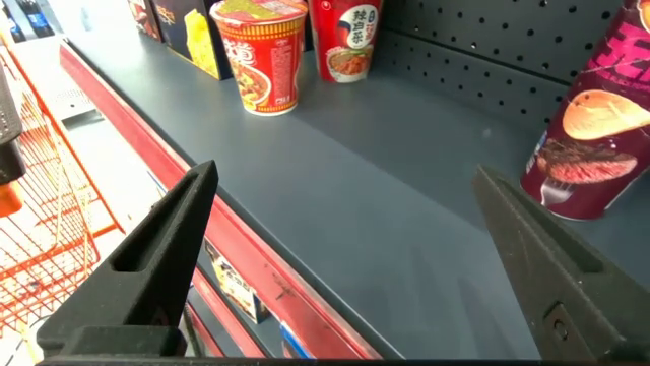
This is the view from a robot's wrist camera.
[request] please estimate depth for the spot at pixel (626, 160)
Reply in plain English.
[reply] 239 millimetres.
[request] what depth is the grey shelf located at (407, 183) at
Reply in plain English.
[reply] Its depth is about 314 millimetres.
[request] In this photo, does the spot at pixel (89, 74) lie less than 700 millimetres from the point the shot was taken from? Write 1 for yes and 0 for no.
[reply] 1
